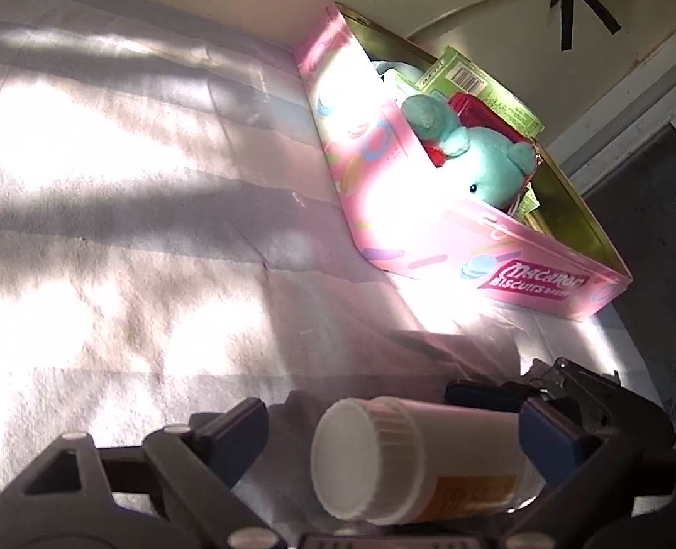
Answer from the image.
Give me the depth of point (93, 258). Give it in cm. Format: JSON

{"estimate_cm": 18}

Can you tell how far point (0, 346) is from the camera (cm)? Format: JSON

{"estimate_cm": 13}

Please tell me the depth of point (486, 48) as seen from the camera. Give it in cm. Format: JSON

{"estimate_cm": 52}

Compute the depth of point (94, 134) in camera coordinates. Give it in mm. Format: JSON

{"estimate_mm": 217}

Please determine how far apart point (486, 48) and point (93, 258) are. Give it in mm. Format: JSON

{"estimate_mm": 521}

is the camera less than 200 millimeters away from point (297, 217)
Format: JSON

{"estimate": false}

